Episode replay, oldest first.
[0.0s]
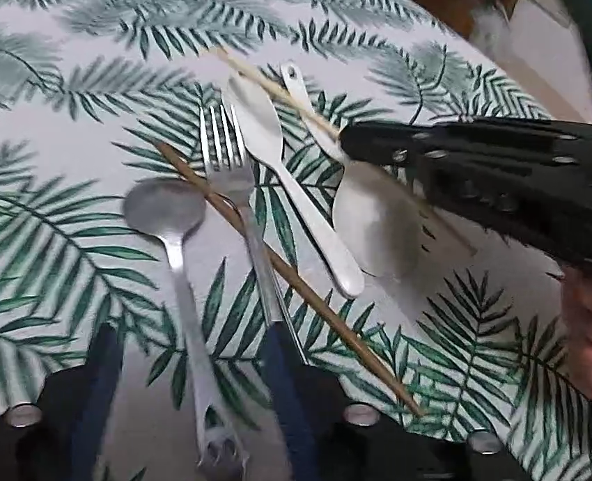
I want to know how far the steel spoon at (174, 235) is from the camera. 21.0 cm
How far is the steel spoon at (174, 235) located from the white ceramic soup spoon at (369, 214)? 10.5 cm
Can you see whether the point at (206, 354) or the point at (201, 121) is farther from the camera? The point at (201, 121)
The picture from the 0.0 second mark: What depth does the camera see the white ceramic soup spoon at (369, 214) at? 23.3 cm
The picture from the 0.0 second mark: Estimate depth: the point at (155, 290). 19.1 cm
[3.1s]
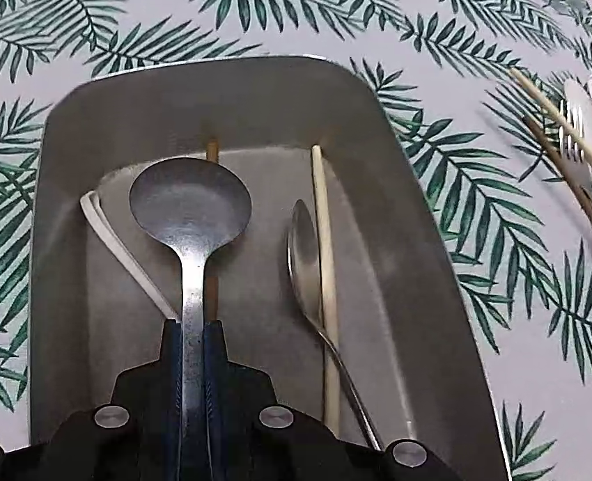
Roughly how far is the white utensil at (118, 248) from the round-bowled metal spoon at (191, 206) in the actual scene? 3.5 cm
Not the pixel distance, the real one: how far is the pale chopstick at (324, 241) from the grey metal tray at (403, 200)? 4.3 cm
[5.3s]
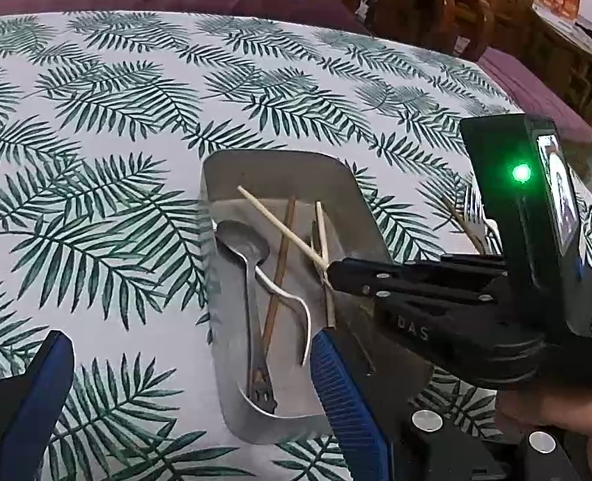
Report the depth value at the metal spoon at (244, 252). 32.9 cm
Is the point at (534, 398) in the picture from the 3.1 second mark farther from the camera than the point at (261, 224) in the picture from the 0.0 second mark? Nope
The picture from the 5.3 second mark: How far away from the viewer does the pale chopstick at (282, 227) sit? 34.1 cm
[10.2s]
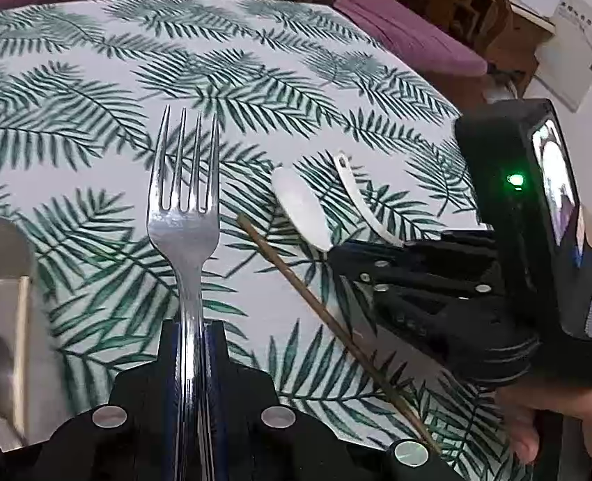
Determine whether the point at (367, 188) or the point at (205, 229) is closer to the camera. The point at (205, 229)
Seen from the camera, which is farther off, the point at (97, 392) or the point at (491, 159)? The point at (97, 392)
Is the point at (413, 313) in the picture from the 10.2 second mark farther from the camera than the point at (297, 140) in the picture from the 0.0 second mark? Nope
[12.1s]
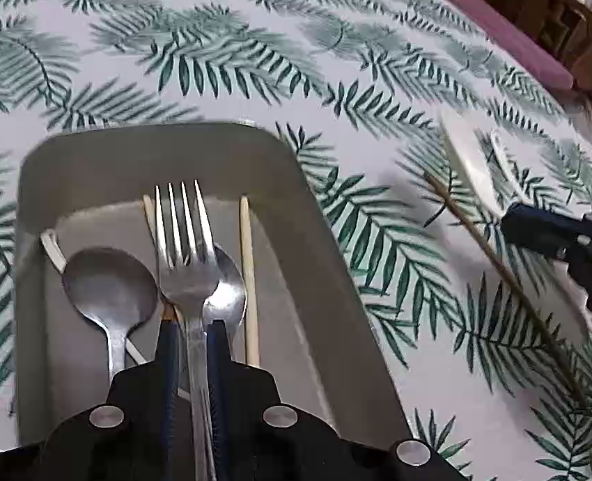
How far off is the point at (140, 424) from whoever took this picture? 7.3 cm
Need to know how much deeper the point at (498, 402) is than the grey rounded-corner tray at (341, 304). 4.3 cm
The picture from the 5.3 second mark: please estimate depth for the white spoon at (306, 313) 30.5 cm
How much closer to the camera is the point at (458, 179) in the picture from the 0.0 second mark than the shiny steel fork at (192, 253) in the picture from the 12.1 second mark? 5.1 cm
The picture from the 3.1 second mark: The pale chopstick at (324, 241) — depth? 17.8 cm
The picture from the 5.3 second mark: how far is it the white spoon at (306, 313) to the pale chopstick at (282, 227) 7.5 cm
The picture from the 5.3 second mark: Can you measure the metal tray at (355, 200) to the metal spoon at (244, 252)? 9.8 cm
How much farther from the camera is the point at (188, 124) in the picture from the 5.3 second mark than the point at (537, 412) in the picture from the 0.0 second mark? 23.2 cm
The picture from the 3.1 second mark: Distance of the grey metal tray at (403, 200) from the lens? 14.8 cm
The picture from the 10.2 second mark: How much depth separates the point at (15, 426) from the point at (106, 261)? 8.3 cm
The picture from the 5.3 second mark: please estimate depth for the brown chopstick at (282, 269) 32.7 cm
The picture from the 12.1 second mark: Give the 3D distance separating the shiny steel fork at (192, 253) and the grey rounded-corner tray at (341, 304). 7.3 cm
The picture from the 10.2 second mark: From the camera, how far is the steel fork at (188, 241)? 15.0 cm
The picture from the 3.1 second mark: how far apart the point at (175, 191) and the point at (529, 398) 17.8 cm
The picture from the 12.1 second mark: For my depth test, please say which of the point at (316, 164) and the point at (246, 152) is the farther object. The point at (316, 164)
